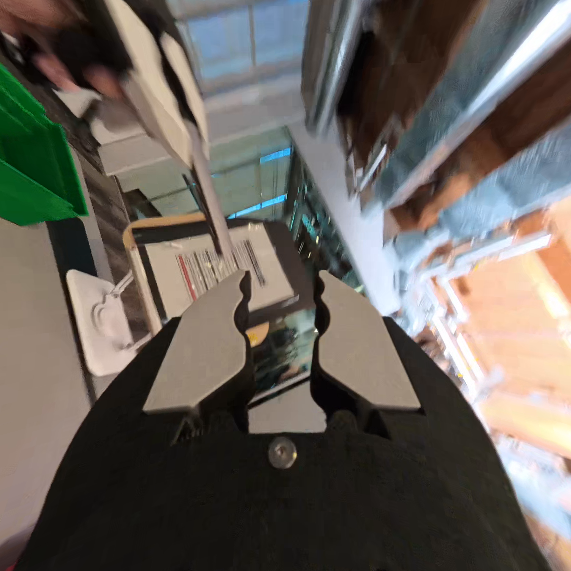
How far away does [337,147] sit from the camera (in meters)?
3.36

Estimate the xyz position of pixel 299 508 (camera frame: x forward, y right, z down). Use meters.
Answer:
(0.043, 0.003, 0.040)

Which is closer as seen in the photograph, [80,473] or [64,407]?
[80,473]

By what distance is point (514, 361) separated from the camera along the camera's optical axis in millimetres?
2650

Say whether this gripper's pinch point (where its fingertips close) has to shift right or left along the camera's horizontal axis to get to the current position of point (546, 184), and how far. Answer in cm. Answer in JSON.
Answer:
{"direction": "right", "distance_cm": 149.9}

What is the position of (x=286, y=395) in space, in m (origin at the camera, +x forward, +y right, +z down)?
(4.476, 0.019, 2.064)

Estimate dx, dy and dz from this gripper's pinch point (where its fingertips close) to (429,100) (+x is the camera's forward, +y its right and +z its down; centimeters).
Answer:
(157.8, 103.8, -132.7)

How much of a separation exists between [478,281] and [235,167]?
4092 mm

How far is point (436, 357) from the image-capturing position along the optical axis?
3.21 m

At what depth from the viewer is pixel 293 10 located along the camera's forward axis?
100.30 inches

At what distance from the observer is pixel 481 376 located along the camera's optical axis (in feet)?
8.72

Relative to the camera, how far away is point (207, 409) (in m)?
0.06

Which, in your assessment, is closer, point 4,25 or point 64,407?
point 4,25

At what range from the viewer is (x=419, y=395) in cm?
6.5

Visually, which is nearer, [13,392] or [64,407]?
[13,392]

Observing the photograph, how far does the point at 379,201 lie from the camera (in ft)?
8.96

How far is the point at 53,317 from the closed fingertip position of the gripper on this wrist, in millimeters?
479

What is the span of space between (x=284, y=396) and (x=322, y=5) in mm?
5423

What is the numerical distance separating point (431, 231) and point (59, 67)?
2.67 m

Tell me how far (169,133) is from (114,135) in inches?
148.77

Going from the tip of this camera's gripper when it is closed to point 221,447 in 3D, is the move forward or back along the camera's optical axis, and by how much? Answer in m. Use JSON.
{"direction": "back", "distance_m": 0.094}

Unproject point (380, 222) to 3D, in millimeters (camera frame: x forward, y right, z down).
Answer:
(3167, 1256, -839)

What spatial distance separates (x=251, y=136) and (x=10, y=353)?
3.83 m

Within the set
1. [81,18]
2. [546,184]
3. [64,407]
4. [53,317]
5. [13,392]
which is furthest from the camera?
[546,184]

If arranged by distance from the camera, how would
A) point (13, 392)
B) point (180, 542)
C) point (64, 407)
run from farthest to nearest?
point (64, 407) → point (13, 392) → point (180, 542)

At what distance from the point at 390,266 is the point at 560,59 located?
1.97 m

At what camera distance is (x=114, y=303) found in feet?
1.93
